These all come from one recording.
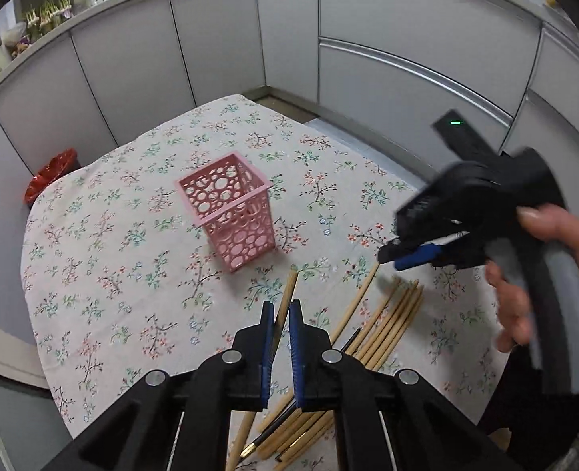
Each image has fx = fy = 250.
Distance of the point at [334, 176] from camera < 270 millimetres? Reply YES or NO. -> NO
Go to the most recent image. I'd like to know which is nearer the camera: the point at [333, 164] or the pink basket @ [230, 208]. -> the pink basket @ [230, 208]
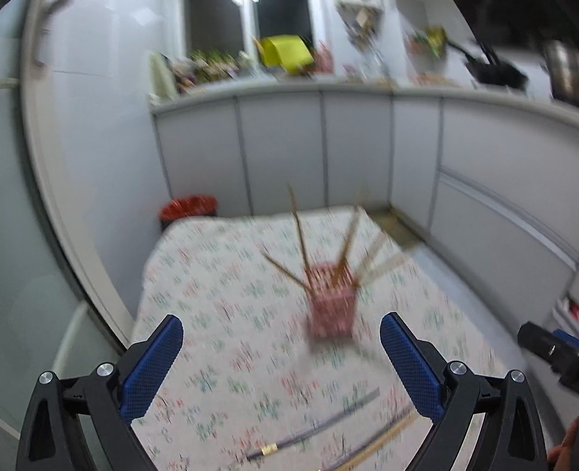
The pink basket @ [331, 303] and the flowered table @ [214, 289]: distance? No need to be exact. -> 269 millimetres
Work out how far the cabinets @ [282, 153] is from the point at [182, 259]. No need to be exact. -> 766 millimetres
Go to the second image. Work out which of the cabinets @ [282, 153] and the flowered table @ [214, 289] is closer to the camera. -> the flowered table
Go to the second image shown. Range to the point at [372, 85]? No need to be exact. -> 1032 millimetres
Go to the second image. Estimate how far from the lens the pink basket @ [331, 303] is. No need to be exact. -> 331 millimetres
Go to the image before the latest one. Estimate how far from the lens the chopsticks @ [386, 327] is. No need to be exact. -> 230 millimetres
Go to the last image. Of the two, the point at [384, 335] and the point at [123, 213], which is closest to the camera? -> the point at [384, 335]
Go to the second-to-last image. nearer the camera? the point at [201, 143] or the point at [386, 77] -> the point at [201, 143]
